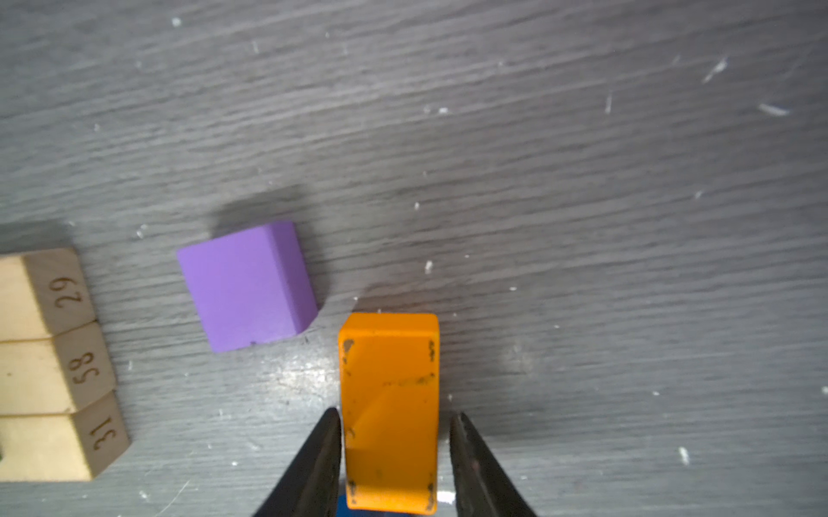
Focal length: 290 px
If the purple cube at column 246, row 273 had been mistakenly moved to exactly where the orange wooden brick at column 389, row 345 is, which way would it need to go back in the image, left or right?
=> left
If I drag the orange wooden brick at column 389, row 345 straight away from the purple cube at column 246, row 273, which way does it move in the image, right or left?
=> right
